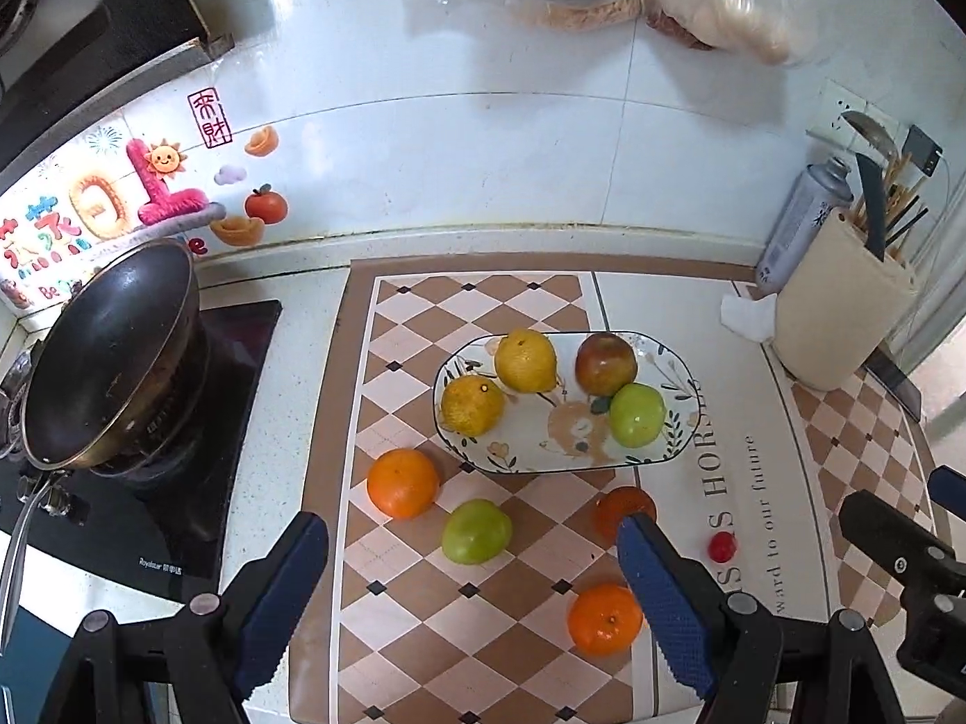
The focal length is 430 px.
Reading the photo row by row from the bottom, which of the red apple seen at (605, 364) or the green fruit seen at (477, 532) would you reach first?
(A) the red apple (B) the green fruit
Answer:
(B)
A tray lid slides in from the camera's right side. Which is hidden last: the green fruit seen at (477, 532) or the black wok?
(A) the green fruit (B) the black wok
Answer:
(B)
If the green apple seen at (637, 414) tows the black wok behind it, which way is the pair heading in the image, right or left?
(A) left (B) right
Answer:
(B)
